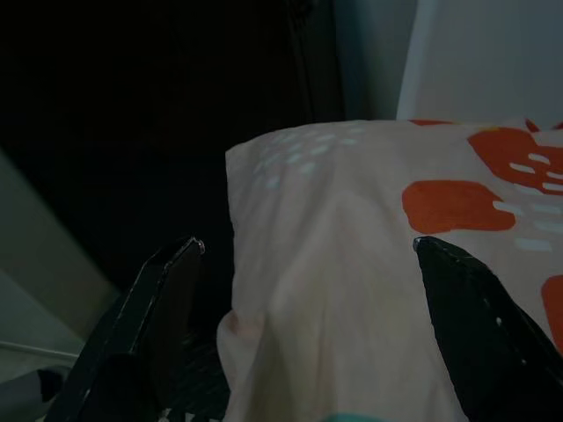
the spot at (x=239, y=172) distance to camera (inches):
11.9
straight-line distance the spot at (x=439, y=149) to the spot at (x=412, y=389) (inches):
6.1
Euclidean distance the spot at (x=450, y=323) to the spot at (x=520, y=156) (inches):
7.2
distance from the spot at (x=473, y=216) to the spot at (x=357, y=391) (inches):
4.1
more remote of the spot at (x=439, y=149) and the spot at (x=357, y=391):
spot at (x=439, y=149)
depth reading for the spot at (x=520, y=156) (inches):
8.9
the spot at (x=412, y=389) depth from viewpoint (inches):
5.0
